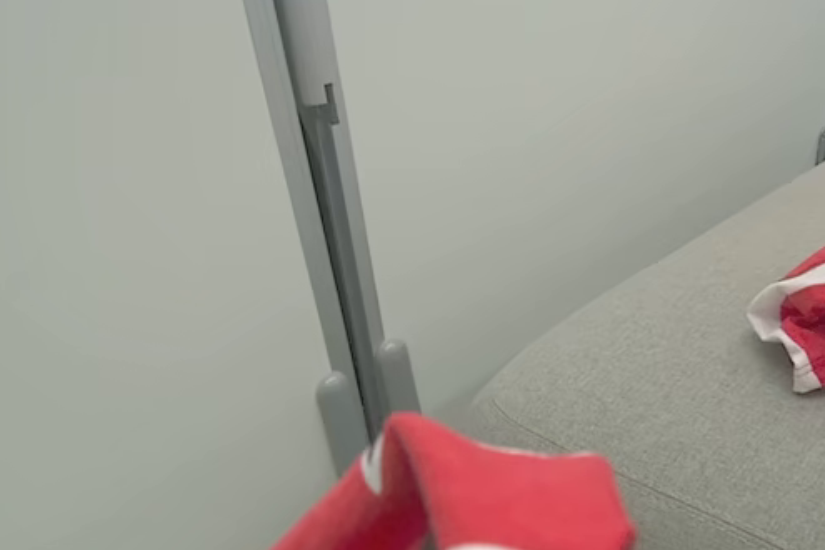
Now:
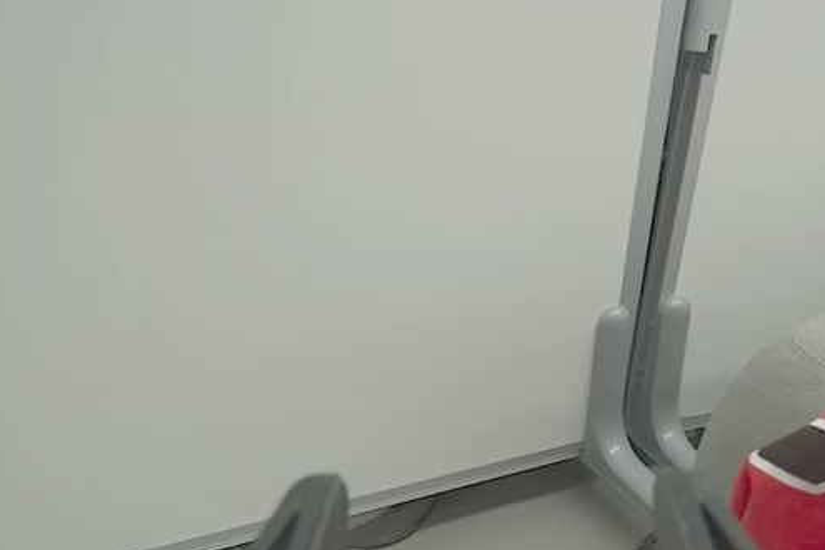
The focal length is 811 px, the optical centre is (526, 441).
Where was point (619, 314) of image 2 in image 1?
[335, 380]
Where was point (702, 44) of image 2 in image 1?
[320, 95]
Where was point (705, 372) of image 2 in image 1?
[444, 394]
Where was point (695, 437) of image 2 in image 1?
hidden
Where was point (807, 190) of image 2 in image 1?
[479, 195]
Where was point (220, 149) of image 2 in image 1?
out of view
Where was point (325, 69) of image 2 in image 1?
out of view
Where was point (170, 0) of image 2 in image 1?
out of view
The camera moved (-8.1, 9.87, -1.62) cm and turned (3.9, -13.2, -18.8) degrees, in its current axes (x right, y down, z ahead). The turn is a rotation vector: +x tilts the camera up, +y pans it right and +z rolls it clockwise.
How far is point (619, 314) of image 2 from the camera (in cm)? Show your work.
Same point in image 1: (335, 380)
Lens distortion: small
With the camera's turn undone = (335, 380) rotated by (-3.9, 13.2, 18.8) degrees = (542, 409)
Parallax in y = 409 - 314 = 95 px
Pixels from centre = 409 - 441 = -32 px
Depth = (focal length × move down - pixels from centre × move ahead) / parallax = (811 × 9.87 - (-32) × (-1.62)) / 95 = (8004.57 - 51.84) / 95 = 7952.73 / 95 = 83.7 cm
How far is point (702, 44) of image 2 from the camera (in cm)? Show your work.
Same point in image 1: (320, 95)
Lens distortion: small
With the camera's turn undone = (320, 95) rotated by (-3.9, 13.2, 18.8) degrees = (618, 147)
Parallax in y = 147 - 44 = 103 px
Pixels from centre = 147 - 441 = -294 px
Depth = (focal length × move down - pixels from centre × move ahead) / parallax = (811 × 9.87 - (-294) × (-1.62)) / 103 = (8004.57 - 476.28) / 103 = 7528.29 / 103 = 73.1 cm
